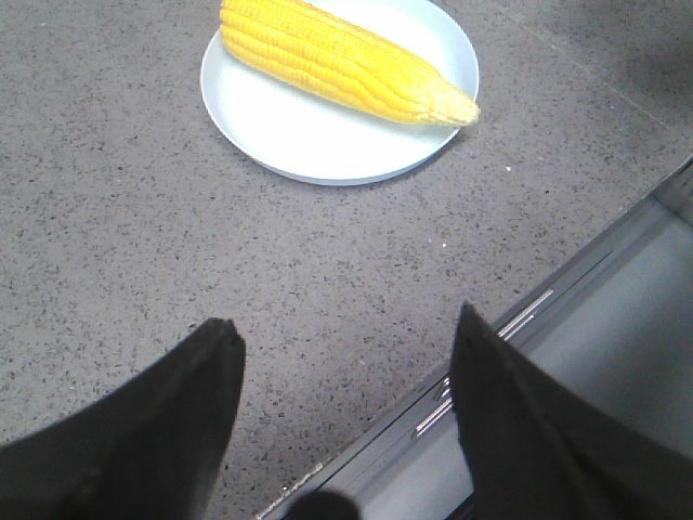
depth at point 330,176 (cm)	31.5
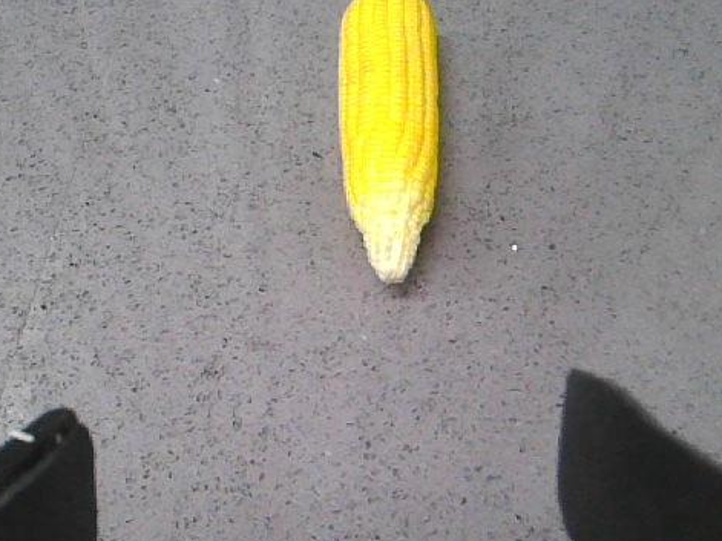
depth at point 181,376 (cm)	31.2
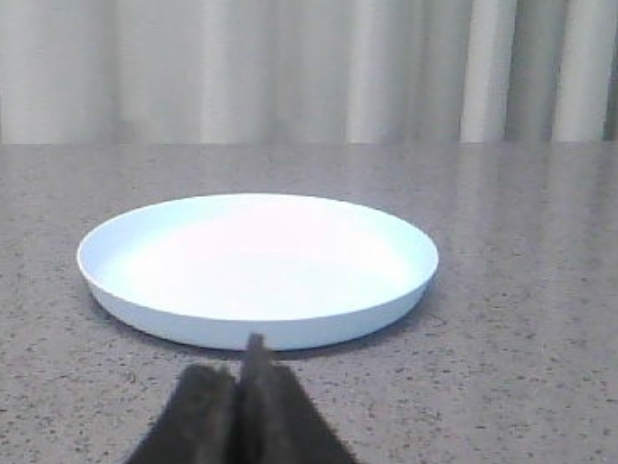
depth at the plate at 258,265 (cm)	46.3
